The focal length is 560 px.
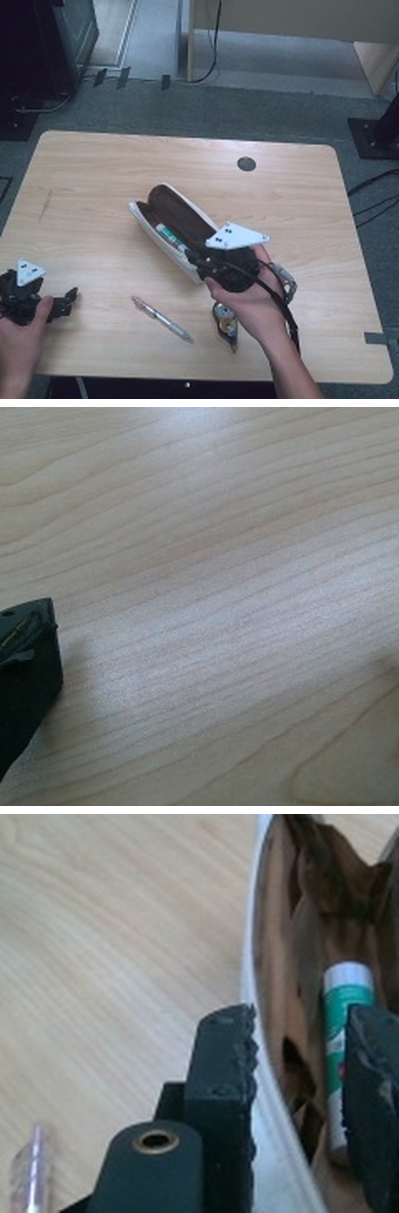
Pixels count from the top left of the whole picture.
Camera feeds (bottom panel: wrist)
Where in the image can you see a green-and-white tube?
(340, 1048)

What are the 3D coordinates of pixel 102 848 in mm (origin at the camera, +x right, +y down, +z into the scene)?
(-65, -112, 392)

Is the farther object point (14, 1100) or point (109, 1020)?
point (109, 1020)

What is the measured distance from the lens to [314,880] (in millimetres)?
299

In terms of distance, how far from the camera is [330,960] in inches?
11.84

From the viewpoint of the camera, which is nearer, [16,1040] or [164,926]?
[16,1040]

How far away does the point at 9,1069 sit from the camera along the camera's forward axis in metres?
0.284

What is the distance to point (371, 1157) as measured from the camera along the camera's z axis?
8.5 cm

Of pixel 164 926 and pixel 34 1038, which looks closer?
pixel 34 1038

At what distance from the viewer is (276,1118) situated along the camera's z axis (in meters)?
0.135

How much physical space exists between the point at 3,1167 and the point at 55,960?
12.4 cm

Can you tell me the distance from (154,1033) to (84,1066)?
0.038m

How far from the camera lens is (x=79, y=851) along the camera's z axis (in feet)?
1.289

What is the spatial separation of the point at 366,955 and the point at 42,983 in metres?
0.178

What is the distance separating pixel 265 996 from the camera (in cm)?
16.5

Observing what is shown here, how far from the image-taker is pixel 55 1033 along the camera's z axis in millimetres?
295

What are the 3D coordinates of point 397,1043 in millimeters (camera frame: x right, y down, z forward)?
(32, 5, 89)

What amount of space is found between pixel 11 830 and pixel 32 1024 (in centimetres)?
18.6
